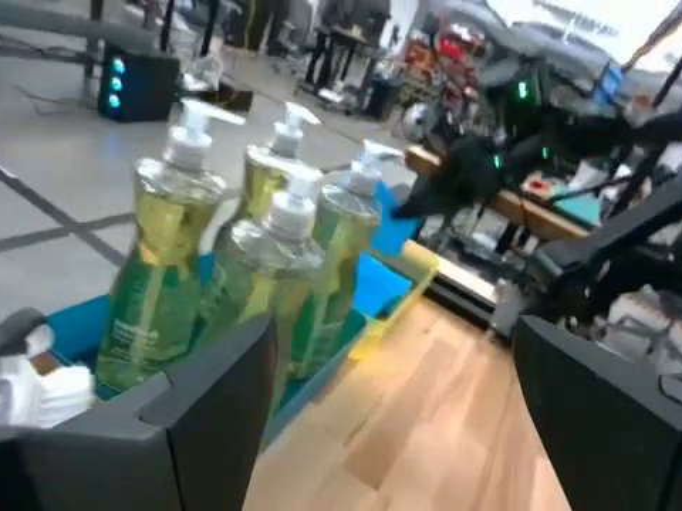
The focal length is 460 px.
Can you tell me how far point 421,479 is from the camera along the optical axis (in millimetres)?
428

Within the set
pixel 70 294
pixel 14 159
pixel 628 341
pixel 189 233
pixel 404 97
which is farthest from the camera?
pixel 404 97

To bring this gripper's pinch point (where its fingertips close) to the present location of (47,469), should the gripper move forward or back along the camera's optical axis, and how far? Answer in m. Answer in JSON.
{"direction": "back", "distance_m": 0.071}

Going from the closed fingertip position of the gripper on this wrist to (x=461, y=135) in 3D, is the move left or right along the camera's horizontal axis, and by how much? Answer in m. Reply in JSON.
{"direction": "right", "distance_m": 0.123}

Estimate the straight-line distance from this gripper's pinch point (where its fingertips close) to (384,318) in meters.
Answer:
0.528

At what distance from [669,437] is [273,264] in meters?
0.240

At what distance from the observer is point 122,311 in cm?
36.1

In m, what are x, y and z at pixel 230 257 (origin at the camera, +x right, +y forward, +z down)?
(-0.069, 0.294, 0.001)

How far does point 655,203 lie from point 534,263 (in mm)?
182

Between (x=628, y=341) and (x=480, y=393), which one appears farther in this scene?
(x=628, y=341)

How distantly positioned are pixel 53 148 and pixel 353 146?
2.745 m

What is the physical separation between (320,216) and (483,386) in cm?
33.3

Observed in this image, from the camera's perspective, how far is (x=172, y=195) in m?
0.320

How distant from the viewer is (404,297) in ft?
2.251

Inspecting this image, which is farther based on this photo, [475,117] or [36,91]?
[36,91]

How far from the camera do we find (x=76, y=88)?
11.381 feet

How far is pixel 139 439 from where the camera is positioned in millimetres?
53

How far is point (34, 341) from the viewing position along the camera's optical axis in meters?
0.306

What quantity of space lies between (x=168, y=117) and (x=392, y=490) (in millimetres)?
3644

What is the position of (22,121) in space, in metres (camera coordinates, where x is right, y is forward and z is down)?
(-1.846, 2.736, -0.777)

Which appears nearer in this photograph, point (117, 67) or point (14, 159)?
point (14, 159)

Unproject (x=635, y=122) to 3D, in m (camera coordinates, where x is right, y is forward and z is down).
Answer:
(0.361, 0.544, -0.163)

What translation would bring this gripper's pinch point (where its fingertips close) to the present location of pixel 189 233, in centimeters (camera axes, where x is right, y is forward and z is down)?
(-12.6, 23.4, -3.6)

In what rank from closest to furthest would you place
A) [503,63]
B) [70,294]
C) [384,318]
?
[503,63], [384,318], [70,294]

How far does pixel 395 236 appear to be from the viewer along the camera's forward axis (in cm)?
69.5

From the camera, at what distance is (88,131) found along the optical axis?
294.7 centimetres

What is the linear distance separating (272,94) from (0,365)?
5.505 m
